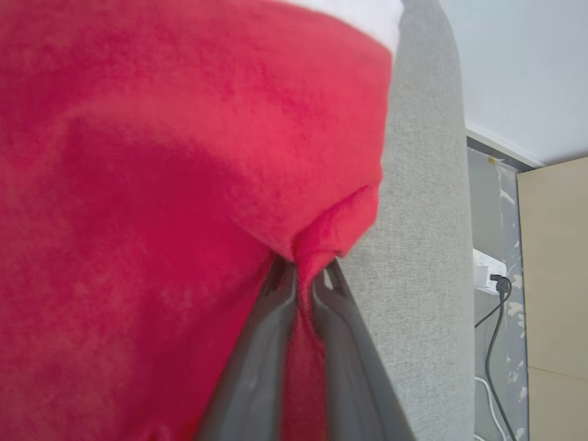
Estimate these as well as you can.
- which one closer to camera, the spot at (x=416, y=23) or the spot at (x=422, y=392)?
- The spot at (x=422, y=392) is the nearer one.
- Depth of the spot at (x=403, y=264) from the viewer in inches?
- About 6.1 inches.
- From where this photo was taken, how far away is the spot at (x=441, y=337) in inches?
- The camera is 6.2 inches from the spot at (x=441, y=337).
- Which one's nearer, the spot at (x=454, y=109) or the spot at (x=435, y=232)?
- That would be the spot at (x=435, y=232).
